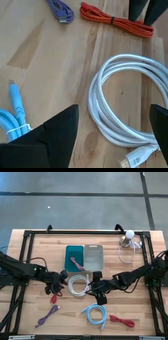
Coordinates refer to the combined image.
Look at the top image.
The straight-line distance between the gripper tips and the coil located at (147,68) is 7 inches.
